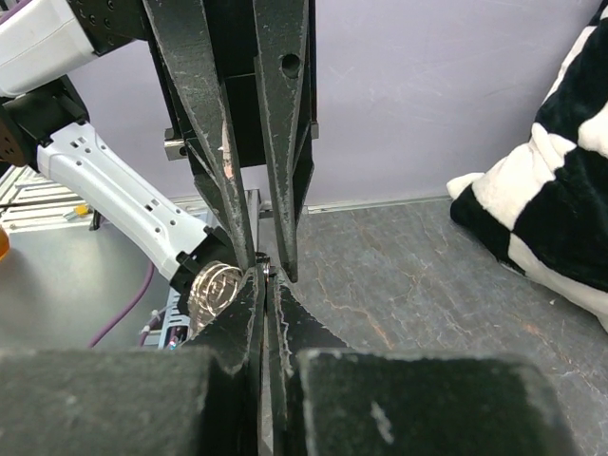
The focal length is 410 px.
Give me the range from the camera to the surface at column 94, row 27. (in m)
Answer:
0.266 m
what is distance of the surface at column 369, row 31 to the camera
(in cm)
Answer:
61.3 cm
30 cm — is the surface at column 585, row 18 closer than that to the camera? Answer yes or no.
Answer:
no
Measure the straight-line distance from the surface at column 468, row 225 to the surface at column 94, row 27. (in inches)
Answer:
21.4 in
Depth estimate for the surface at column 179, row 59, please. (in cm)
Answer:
14.8 cm
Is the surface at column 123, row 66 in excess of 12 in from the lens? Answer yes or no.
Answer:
yes
